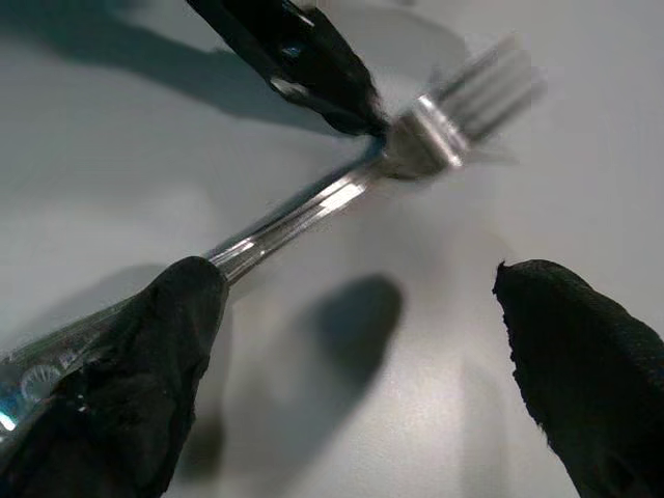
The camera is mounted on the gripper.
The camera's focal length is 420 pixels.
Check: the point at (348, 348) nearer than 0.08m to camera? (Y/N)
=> N
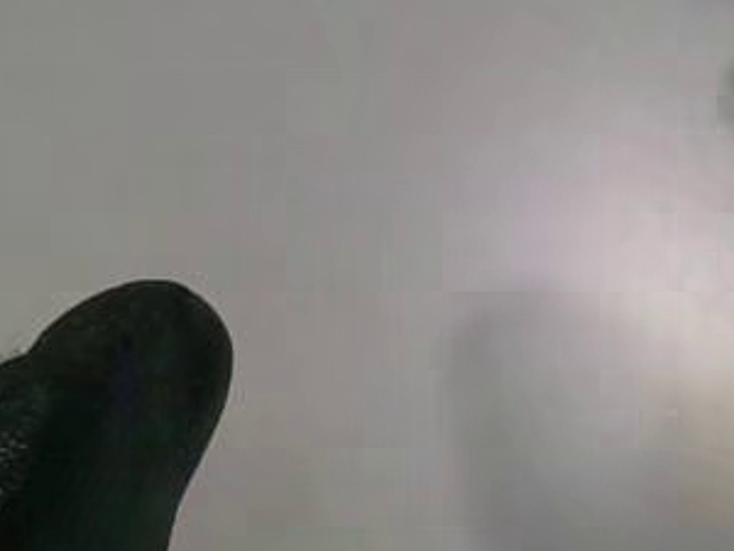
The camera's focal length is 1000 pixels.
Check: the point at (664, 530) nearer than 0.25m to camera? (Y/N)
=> Y
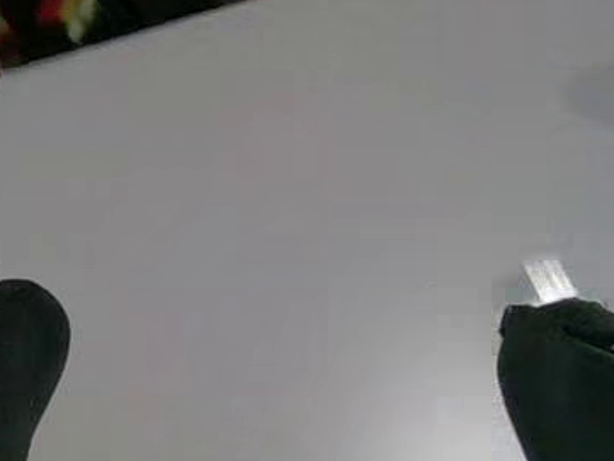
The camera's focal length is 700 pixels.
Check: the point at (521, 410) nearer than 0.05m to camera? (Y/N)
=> N
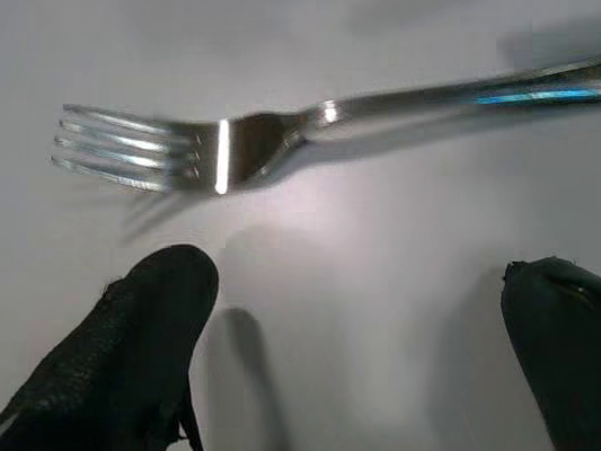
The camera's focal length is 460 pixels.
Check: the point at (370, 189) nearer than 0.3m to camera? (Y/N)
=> Y
